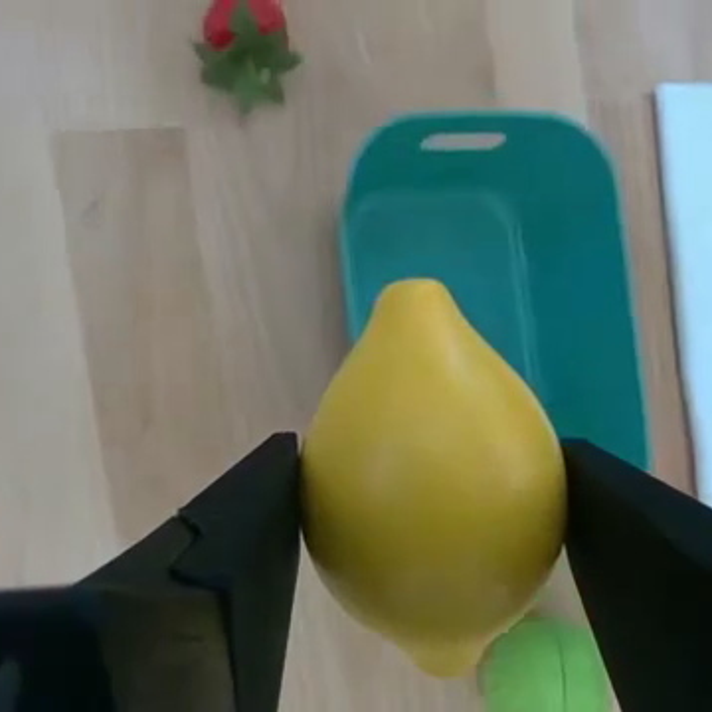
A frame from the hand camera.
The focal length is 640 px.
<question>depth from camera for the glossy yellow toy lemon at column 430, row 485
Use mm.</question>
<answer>Approximately 86 millimetres.</answer>
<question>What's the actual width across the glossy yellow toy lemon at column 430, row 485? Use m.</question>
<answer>Approximately 0.043 metres.</answer>
